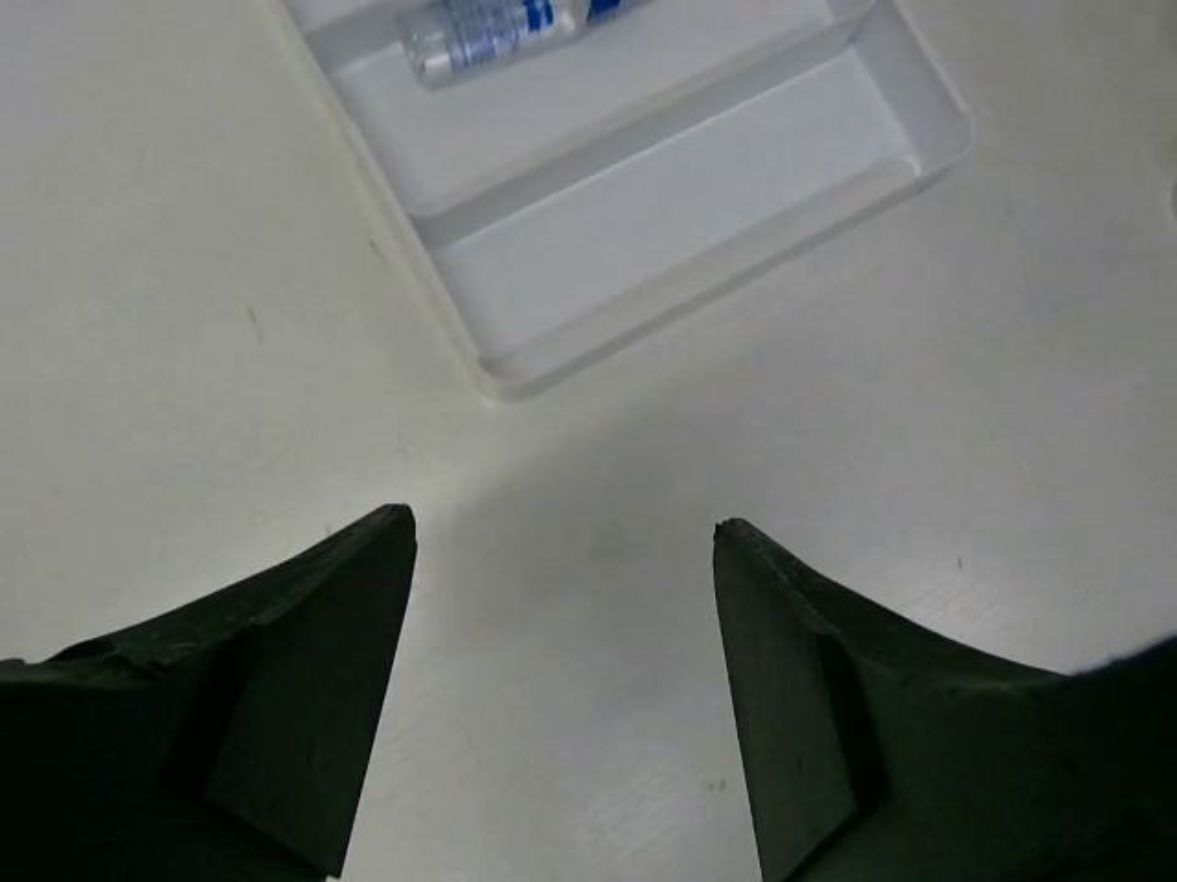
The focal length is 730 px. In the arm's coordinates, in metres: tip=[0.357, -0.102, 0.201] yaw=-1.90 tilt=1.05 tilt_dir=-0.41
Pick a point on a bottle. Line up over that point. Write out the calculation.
Bottle: at (455, 37)
Where the gripper would land: (519, 549)
Gap right in the image ≈ -0.037 m
Gap up in the image ≈ 0.230 m
Image right, in the arm's axes = (cos(yaw), sin(yaw)) = (cos(-1.90), sin(-1.90)) = (-0.323, -0.946)
Image up, in the arm's axes = (-sin(yaw), cos(yaw)) = (0.946, -0.323)
Move = gap right × image right + gap up × image up = -0.037 × (-0.323, -0.946) + 0.230 × (0.946, -0.323) = (0.230, -0.039) m
Goal = tip + move = (0.357, -0.102) + (0.230, -0.039) = (0.587, -0.141) m
Distance to move = √(0.230² + (-0.039)²) = 0.233 m
Lined up before moving (within 0.02 m)? 0.233 ≥ 0.02, so no
